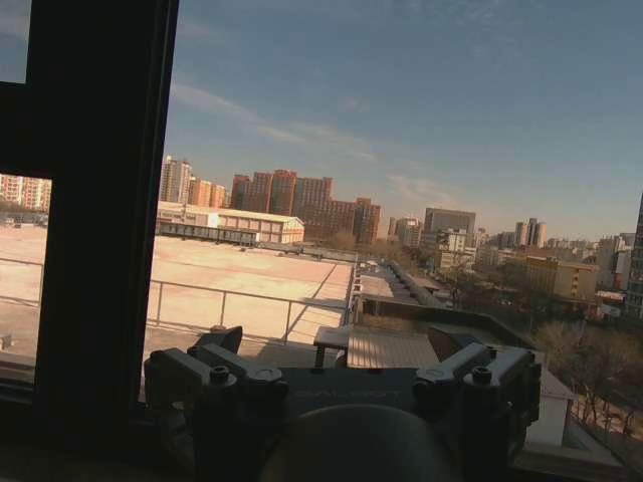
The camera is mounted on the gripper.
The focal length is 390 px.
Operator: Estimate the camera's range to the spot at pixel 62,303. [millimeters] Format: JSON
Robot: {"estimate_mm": 548}
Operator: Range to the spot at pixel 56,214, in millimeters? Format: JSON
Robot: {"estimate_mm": 536}
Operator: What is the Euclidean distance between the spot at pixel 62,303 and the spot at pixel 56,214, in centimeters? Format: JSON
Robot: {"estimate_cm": 12.5}
